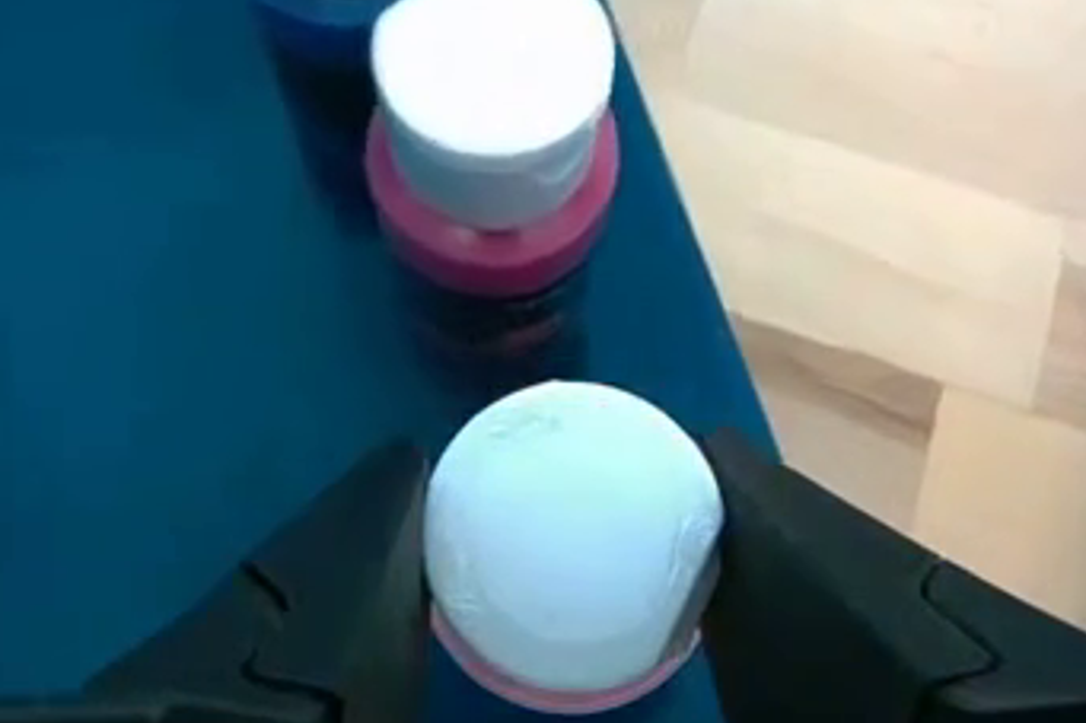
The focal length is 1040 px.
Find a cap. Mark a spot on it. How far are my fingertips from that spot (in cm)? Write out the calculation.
Where the fingertips would meet: pixel (581, 486), depth ≈ 10.9 cm
Cap: pixel (498, 36), depth ≈ 11.4 cm
Forward = object depth - fingertip depth = 11.4 - 10.9 = 0.5 cm
Right of the fingertips ≈ -0.9 cm
Down from the fingertips ≈ -4.8 cm
Total distance = √(forward² + right² + down²) = √(0.5² + (-0.9)² + (-4.8)²) = 4.9 cm
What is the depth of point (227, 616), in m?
0.07
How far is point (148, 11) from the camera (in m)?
0.24
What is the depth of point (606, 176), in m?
0.13
